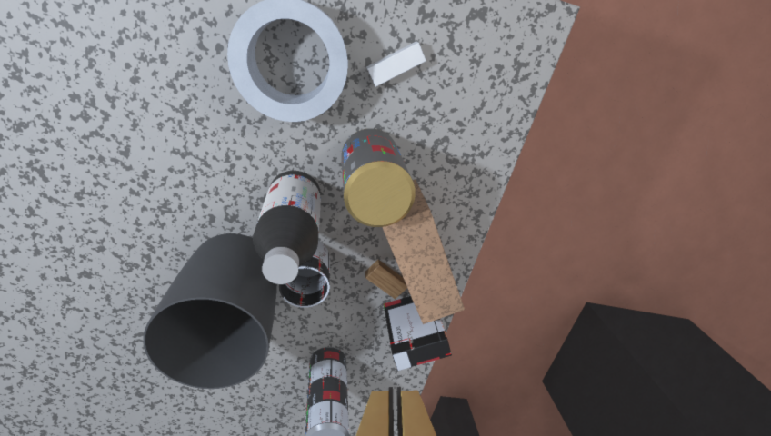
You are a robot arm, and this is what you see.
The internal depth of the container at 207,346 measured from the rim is 5.3 inches.
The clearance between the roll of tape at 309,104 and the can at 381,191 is 1.8 inches.
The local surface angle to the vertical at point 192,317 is 3°.
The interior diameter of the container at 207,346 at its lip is 4.5 inches.
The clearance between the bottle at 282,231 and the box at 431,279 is 2.5 inches.
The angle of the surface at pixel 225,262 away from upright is 2°.
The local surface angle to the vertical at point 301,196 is 0°.
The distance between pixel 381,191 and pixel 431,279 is 5.6 inches.
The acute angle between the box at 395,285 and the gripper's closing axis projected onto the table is 45°.
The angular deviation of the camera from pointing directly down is 27°.
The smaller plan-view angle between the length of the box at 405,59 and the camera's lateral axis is 25°.
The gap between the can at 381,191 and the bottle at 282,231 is 1.5 inches.
